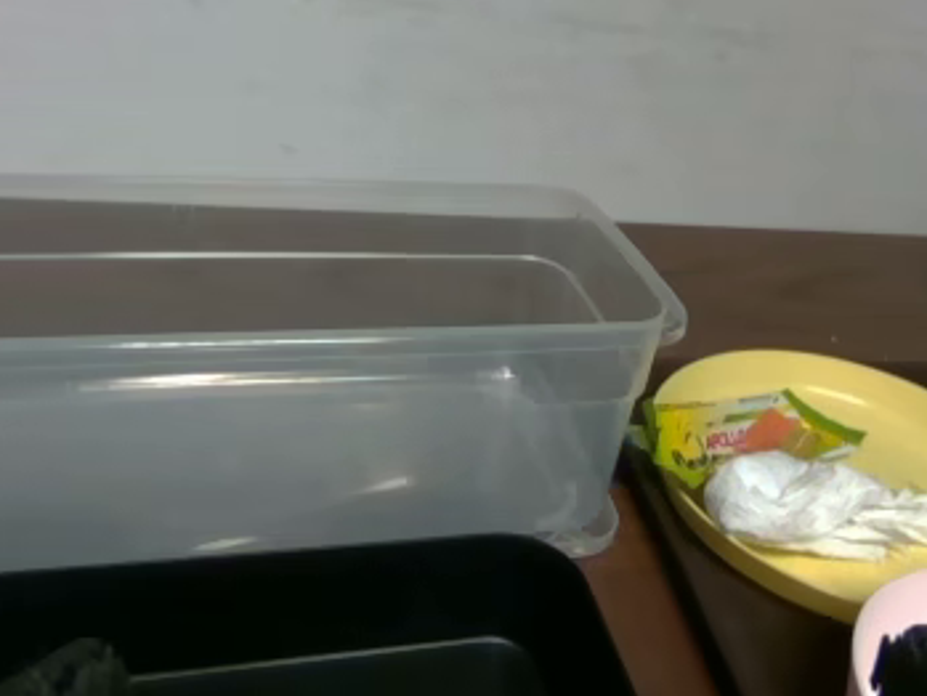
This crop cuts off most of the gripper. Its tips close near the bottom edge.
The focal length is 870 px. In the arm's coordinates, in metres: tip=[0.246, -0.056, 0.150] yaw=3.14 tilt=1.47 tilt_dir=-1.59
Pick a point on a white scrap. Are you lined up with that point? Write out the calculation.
White scrap: pixel (800, 506)
Going straight down, the gripper lands: below the picture
Offset right in the picture ~ 0.141 m
Offset up in the picture ~ 0.197 m
Picture right, in the arm's axes = (cos(yaw), sin(yaw)) = (cos(3.14), sin(3.14)) = (-1.000, 0.002)
Picture up, in the arm's axes = (-sin(yaw), cos(yaw)) = (-0.002, -1.000)
Move = offset right * picture right + offset up * picture up = 0.141 * (-1.000, 0.002) + 0.197 * (-0.002, -1.000) = (-0.141, -0.197) m
Target = tip + move = (0.246, -0.056) + (-0.141, -0.197) = (0.105, -0.253) m
Distance to move = sqrt((-0.141)**2 + (-0.197)**2) = 0.242 m
Lined up (within 0.02 m)? 0.242 >= 0.02, so no
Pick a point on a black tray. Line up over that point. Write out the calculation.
Black tray: pixel (381, 692)
Going straight down, the gripper lands: below the picture
Offset right in the picture ~ -0.012 m
Offset up in the picture ~ 0.120 m
Picture right, in the arm's axes = (cos(yaw), sin(yaw)) = (cos(3.14), sin(3.14)) = (-1.000, 0.002)
Picture up, in the arm's axes = (-sin(yaw), cos(yaw)) = (-0.002, -1.000)
Move = offset right * picture right + offset up * picture up = -0.012 * (-1.000, 0.002) + 0.120 * (-0.002, -1.000) = (0.012, -0.120) m
Target = tip + move = (0.246, -0.056) + (0.012, -0.120) = (0.258, -0.176) m
Distance to move = sqrt(0.012**2 + (-0.120)**2) = 0.121 m
Lined up before the move (within 0.02 m)? 0.121 >= 0.02, so no
